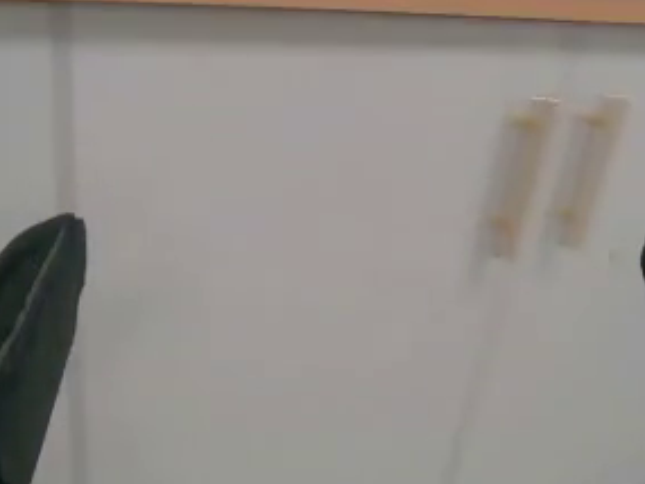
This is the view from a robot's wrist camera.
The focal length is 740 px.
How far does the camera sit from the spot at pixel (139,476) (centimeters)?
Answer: 62.4 cm
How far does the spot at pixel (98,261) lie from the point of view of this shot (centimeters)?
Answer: 50.8 cm
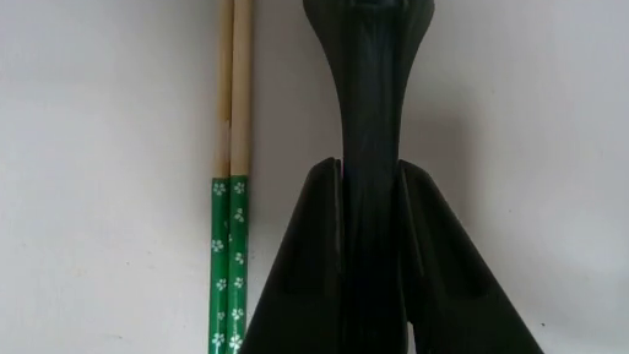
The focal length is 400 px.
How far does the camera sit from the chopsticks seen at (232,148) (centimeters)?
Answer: 16.8 cm
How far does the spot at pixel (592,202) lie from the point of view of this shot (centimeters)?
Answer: 15.5 cm
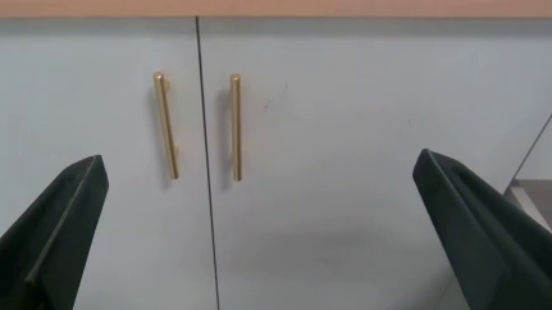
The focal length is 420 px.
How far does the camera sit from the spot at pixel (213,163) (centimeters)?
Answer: 52.8 cm
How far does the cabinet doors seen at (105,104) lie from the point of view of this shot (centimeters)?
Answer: 46.1 cm
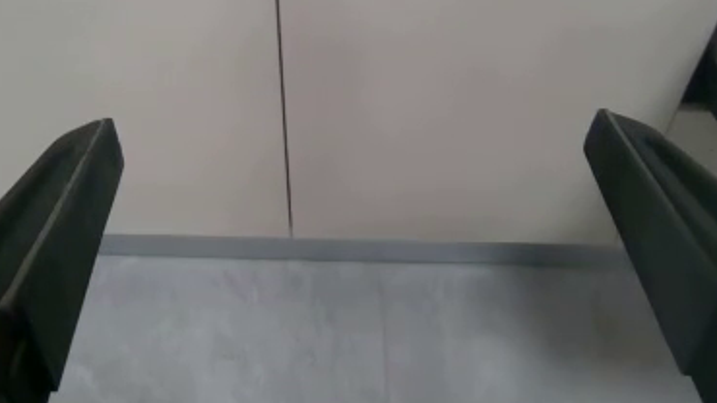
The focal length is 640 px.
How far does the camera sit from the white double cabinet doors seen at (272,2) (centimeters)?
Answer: 55.9 cm
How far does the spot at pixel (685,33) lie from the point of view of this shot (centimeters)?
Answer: 59.8 cm
